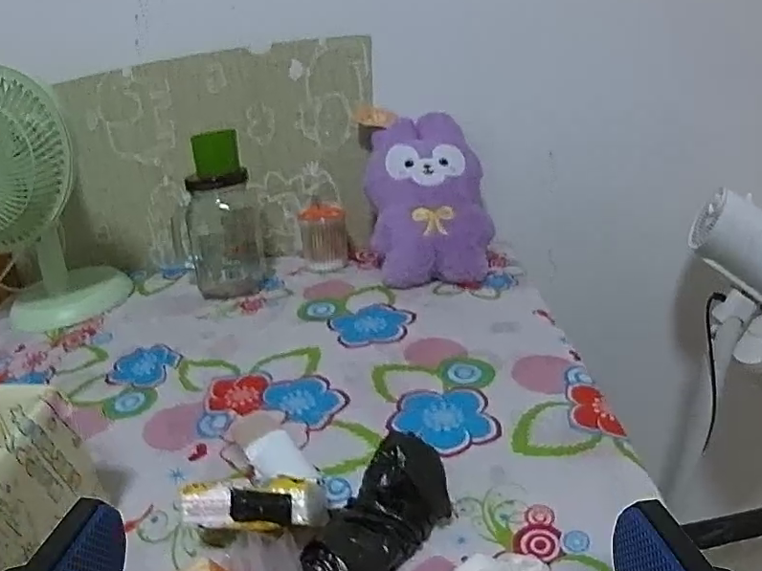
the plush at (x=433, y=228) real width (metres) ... 0.12
